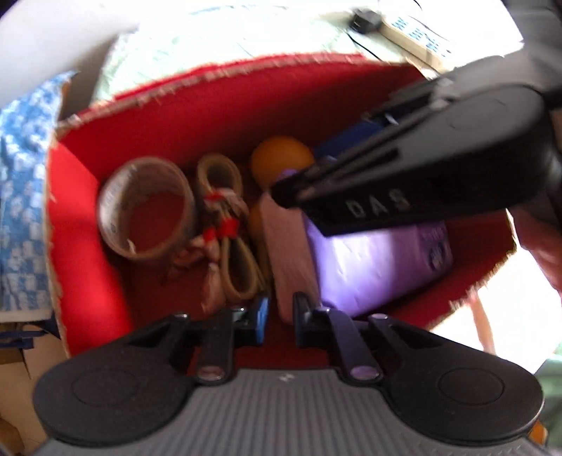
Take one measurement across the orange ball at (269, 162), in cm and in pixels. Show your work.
Physical span ~ 5.2 cm
Edge pixels: (251, 173), (303, 143)
Span in the image = sqrt((303 - 251)**2 + (173 - 143)**2) = 60 px
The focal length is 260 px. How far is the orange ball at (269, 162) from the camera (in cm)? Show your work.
Depth = focal length * physical span / span in the image = 260 * 5.2 / 60 = 22.5 cm
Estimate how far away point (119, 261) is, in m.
0.185
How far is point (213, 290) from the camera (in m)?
0.179
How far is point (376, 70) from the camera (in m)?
0.179
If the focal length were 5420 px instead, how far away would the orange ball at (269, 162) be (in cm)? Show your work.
Depth = focal length * physical span / span in the image = 5420 * 5.2 / 60 = 469.7 cm
